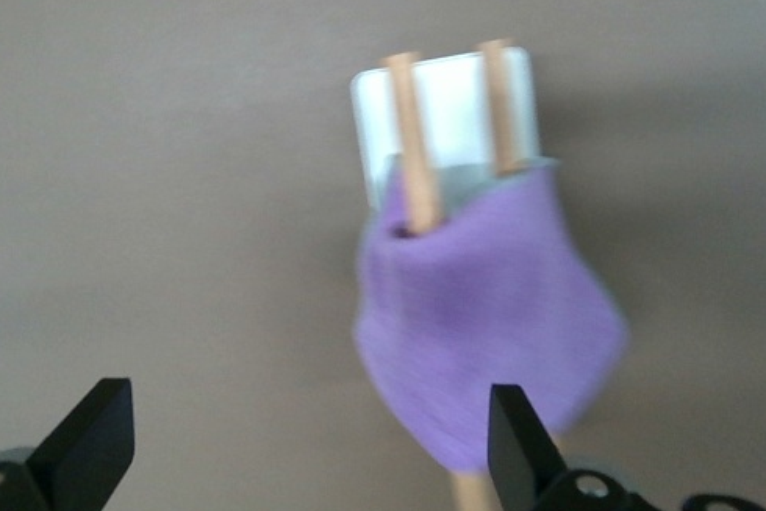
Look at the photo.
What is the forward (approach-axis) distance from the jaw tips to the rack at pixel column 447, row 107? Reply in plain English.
I'd say 9.1 inches.
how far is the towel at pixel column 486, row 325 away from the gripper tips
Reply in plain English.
Roughly 5.3 inches.
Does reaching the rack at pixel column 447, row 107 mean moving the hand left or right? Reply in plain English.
I'm going with right.
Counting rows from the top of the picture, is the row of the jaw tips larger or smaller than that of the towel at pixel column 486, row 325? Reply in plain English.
The row number is larger for the jaw tips.
